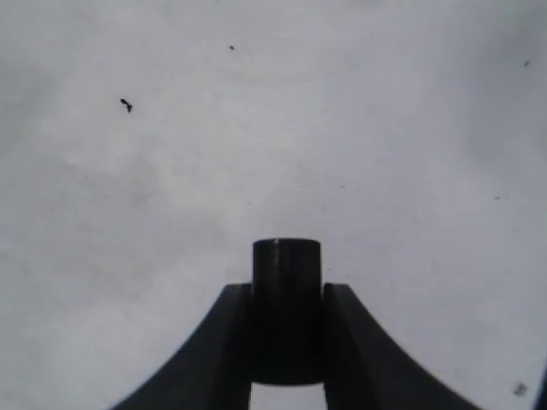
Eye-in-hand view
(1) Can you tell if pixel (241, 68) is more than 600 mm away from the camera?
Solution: nope
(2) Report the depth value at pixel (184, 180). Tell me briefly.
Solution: It's roughly 275 mm from the lens.
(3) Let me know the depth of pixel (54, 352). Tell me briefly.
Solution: I'd estimate 247 mm.
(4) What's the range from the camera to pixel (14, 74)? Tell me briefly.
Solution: I'd estimate 267 mm.
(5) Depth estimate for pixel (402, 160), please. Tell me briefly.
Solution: The camera is 305 mm from pixel (402, 160).
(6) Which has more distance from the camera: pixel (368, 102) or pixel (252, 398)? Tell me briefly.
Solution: Pixel (368, 102) sits farther back.
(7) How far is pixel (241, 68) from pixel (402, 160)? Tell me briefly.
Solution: Close to 116 mm.
